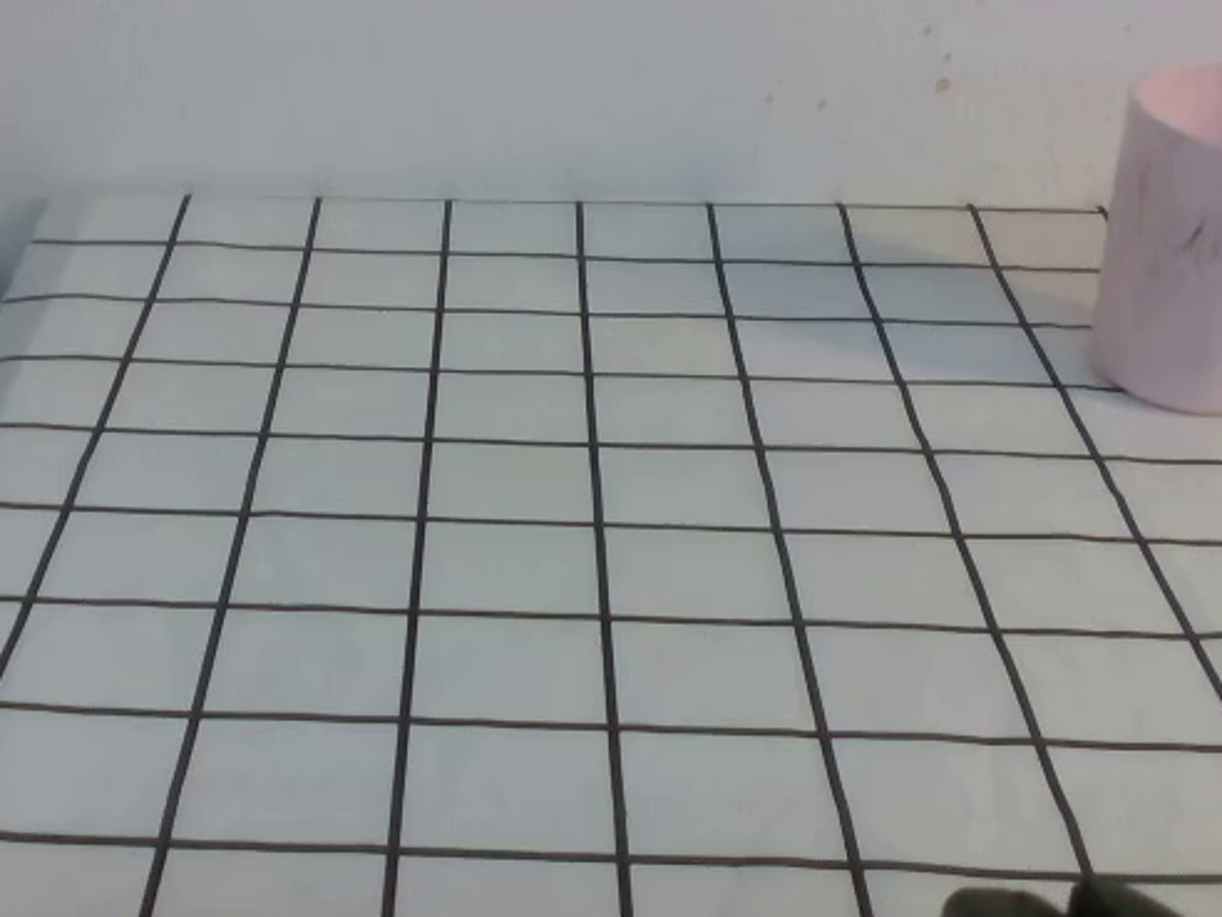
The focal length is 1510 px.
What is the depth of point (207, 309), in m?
0.530
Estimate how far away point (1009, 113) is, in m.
0.573
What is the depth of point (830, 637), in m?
0.397
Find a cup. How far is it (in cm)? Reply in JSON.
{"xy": [1195, 237], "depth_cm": 44.4}
